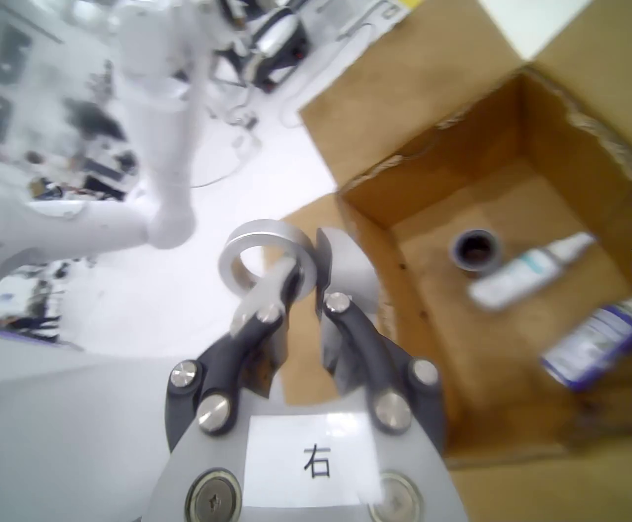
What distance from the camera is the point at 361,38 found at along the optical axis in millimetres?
1790

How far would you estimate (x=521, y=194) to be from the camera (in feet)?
1.007

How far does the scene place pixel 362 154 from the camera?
29.3 cm

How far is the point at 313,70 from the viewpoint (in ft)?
6.835

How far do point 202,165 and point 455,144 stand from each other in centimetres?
318.0

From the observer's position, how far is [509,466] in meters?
0.151

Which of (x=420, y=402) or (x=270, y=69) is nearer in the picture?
(x=420, y=402)

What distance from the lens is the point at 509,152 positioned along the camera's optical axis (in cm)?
30.4

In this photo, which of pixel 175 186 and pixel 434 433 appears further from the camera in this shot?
pixel 175 186

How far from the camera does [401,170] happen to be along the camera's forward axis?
298 mm

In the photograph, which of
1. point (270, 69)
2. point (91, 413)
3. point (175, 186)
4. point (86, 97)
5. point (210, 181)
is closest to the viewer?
point (91, 413)

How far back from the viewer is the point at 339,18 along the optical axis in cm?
203.6

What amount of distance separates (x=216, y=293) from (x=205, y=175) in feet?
5.157

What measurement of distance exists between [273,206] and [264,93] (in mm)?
1468

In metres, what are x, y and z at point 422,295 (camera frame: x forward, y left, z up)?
(0.362, -0.174, -0.065)

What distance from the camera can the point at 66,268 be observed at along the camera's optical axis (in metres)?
4.501

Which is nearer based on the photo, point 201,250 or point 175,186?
point 175,186

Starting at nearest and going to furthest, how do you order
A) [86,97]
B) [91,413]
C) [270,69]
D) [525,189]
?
[91,413] < [525,189] < [270,69] < [86,97]

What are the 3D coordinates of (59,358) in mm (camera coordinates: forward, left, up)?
(260, 295, -123)

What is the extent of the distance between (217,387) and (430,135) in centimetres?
30.5

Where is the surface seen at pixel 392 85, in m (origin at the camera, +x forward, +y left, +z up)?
(0.261, -0.094, 0.191)

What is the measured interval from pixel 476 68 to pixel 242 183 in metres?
2.284

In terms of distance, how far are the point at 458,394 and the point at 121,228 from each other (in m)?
0.564
